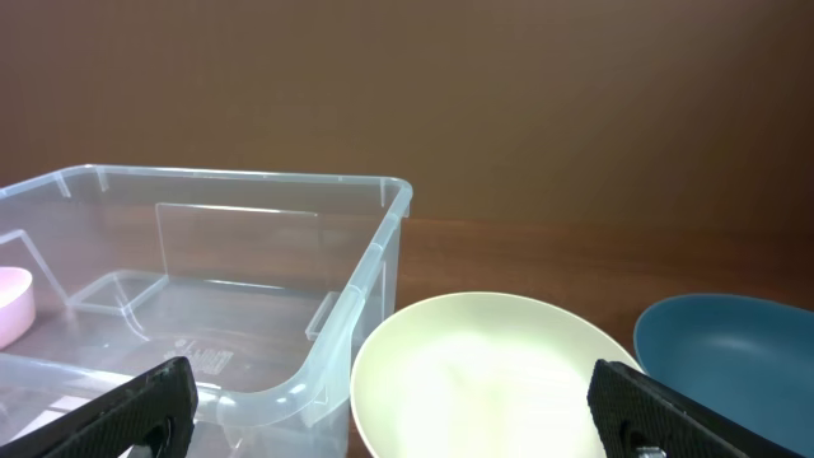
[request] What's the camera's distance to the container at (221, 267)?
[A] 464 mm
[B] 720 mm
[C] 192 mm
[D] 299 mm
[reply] [A] 464 mm
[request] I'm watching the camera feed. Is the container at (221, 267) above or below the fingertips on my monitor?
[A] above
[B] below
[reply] [A] above
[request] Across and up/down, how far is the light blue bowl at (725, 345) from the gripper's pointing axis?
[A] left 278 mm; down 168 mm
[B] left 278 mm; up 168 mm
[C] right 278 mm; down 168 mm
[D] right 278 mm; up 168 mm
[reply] [C] right 278 mm; down 168 mm
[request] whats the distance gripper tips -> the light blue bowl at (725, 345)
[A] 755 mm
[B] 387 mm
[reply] [B] 387 mm
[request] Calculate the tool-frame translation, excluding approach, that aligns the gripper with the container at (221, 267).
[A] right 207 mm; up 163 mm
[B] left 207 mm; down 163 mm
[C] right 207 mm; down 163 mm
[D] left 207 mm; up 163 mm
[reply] [B] left 207 mm; down 163 mm
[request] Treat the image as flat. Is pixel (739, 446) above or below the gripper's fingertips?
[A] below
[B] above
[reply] [A] below
